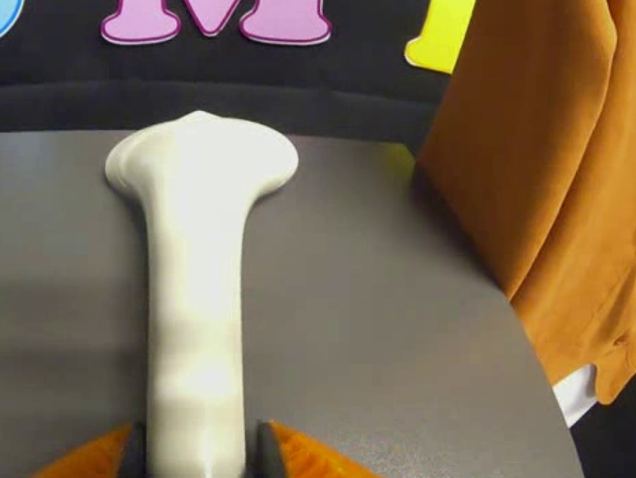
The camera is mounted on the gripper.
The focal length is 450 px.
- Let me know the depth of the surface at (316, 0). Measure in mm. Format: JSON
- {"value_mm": 610}
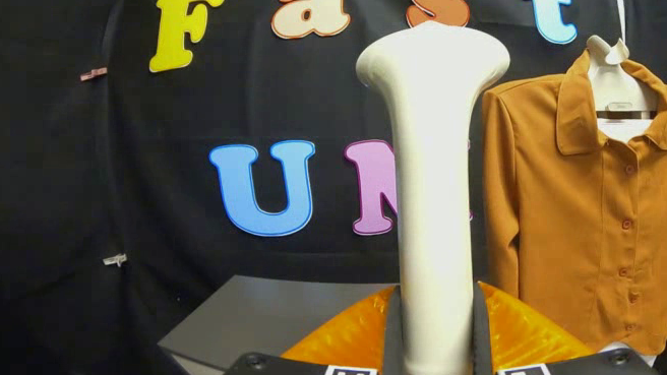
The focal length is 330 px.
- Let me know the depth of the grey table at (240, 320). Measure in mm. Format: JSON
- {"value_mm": 519}
